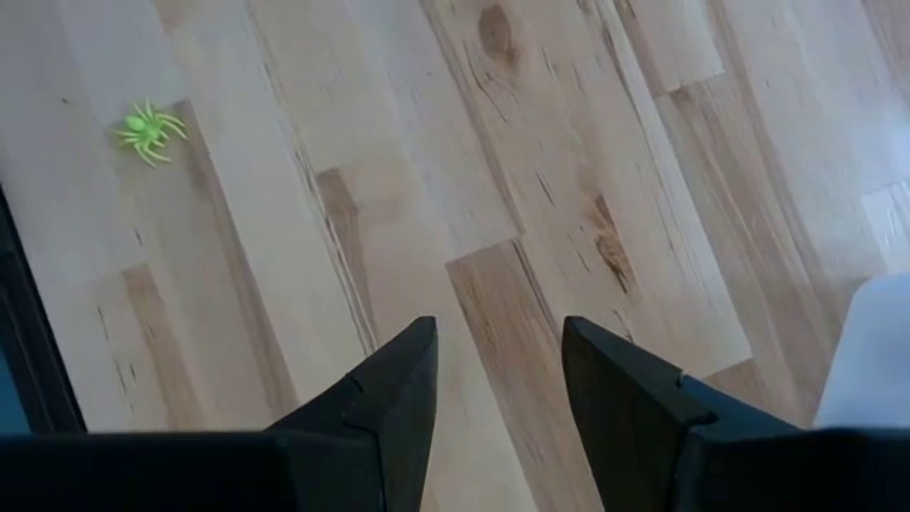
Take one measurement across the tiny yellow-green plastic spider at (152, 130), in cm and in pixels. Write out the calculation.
Physical span ≈ 2.3 cm
Opposite edges: (138, 153), (164, 113)
Span in pixels = √((164 − 138)² + (153 − 113)²) = 48 px
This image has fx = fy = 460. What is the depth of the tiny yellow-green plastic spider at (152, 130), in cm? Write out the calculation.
Depth = focal length × physical span / span in pixels = 460 × 2.3 / 48 = 22.0 cm
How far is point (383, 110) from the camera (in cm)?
23.1
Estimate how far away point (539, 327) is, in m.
0.23
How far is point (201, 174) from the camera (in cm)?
22.3
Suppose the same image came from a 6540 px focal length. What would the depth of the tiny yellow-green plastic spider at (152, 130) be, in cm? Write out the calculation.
Depth = focal length × physical span / span in pixels = 6540 × 2.3 / 48 = 313.4 cm
